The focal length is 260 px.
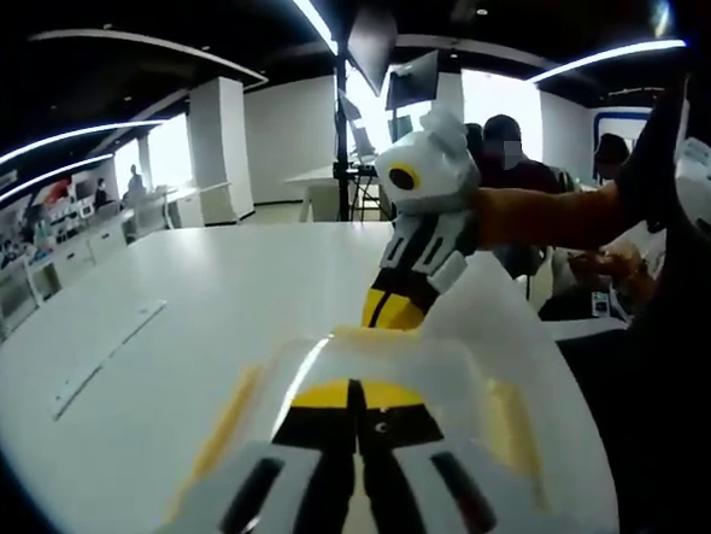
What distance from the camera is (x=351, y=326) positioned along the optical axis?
0.30 metres

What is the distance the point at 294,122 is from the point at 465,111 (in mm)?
3288

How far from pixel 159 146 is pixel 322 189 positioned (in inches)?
191.76

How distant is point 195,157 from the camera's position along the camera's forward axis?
3544 mm

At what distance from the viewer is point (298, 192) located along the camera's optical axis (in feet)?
15.46

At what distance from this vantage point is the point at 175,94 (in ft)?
10.03

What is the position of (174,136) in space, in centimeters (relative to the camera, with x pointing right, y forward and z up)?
(-397.4, 393.9, 284.6)

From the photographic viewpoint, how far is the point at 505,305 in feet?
1.02

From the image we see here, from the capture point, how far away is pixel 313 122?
416.9 cm

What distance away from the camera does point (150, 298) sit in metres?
0.36

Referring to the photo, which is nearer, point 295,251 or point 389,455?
point 389,455

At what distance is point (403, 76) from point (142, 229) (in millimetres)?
2634

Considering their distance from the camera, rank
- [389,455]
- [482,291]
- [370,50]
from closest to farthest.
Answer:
[389,455] < [482,291] < [370,50]

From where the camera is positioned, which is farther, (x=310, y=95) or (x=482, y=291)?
(x=310, y=95)

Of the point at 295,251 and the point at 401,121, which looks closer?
the point at 295,251

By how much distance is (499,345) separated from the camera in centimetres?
24.5

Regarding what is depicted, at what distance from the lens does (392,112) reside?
4.826ft

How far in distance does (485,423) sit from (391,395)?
14.1 centimetres

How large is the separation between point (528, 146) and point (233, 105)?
5.71 metres

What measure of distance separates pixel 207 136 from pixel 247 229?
4049 mm

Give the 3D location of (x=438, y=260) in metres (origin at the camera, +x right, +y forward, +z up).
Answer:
(0.062, 0.185, 0.004)

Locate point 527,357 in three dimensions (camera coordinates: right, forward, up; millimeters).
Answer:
(190, 220, -100)

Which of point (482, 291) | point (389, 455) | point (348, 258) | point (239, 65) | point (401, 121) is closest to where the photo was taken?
point (389, 455)
